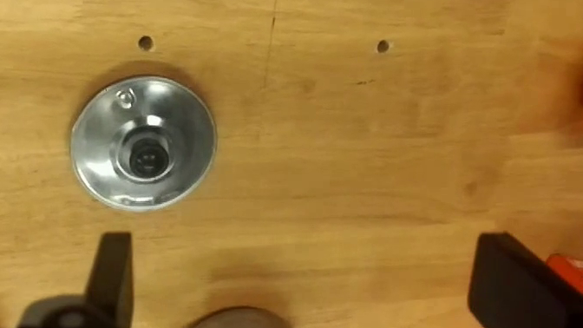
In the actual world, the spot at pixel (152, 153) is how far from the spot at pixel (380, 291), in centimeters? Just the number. 25.4
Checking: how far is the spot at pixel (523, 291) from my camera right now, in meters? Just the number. 0.146
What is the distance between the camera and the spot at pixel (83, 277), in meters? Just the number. 0.441
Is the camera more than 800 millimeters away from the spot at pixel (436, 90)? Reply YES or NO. NO.
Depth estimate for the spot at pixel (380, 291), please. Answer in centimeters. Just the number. 54.9
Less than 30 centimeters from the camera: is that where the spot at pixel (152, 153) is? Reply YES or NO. NO.
